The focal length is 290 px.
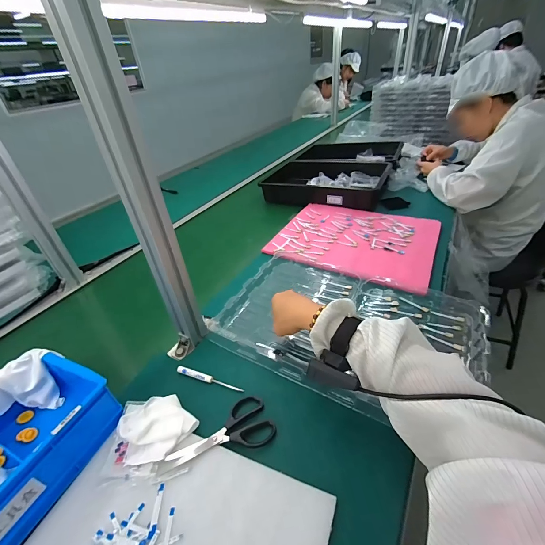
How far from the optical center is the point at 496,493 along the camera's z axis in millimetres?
208

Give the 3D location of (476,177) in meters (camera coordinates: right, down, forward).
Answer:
(0.621, -0.287, 0.879)

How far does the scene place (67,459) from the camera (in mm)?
388

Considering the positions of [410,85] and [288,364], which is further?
[410,85]

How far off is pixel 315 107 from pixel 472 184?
202.1 cm

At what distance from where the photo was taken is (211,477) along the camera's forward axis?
38.5 centimetres

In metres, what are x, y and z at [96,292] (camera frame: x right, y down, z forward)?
(-0.503, 0.057, 0.828)

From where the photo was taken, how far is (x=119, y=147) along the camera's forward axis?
1.149ft

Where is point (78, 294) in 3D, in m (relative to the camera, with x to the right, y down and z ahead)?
(-0.532, 0.060, 0.797)

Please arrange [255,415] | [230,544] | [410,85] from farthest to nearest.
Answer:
[410,85], [255,415], [230,544]

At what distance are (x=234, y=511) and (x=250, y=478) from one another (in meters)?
0.039

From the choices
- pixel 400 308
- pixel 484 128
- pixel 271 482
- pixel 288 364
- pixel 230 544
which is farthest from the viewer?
pixel 484 128

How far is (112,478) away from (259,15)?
144.1cm

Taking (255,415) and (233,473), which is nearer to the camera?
(233,473)

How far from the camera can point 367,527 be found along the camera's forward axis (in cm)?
33.8

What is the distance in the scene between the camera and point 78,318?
804 mm

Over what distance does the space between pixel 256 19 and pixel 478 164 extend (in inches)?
37.59

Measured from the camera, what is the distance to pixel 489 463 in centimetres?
22.4

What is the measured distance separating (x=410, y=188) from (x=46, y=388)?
1178mm

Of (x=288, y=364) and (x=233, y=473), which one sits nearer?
(x=233, y=473)

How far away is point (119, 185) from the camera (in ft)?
1.257

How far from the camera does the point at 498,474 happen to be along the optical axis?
0.214 meters

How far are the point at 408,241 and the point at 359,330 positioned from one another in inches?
19.88
